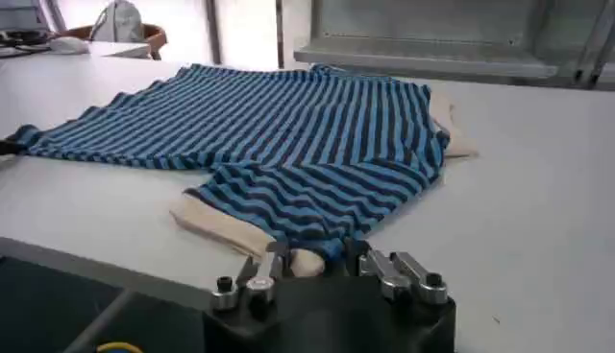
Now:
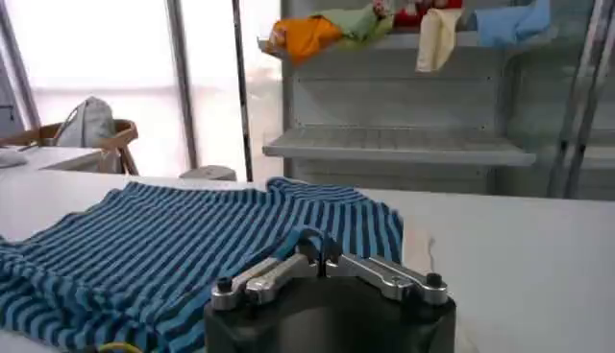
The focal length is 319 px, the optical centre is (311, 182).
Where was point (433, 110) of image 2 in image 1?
[463, 23]
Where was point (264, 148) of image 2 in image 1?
[296, 53]
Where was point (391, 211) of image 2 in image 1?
[420, 86]
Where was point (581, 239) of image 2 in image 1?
[574, 110]
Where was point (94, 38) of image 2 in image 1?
out of view
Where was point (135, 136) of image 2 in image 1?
[165, 41]
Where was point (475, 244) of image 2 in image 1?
[487, 109]
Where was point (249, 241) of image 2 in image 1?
[307, 100]
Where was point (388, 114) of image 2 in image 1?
[417, 26]
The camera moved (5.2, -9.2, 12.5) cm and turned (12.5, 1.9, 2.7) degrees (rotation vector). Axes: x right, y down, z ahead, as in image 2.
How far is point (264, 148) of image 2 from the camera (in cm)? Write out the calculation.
In image 1: (296, 53)
Lens distortion: small
Without the rotation = (296, 53) rotated by (-12.5, -1.9, -2.7) degrees = (282, 129)
Parallax in y = 129 − 148 = -19 px
Pixels from centre = 129 − 182 = -53 px
Depth = (focal length × move down − pixels from centre × move ahead) / parallax = (319 × (-9.2) − (-53) × 12.5) / (-19) = (-2934.8 − (-662.5)) / (-19) = -2272.3 / (-19) = 119.6 cm
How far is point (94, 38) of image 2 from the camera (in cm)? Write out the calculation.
In image 1: out of view, so can't triangulate
Estimated depth ≈ 186.0 cm
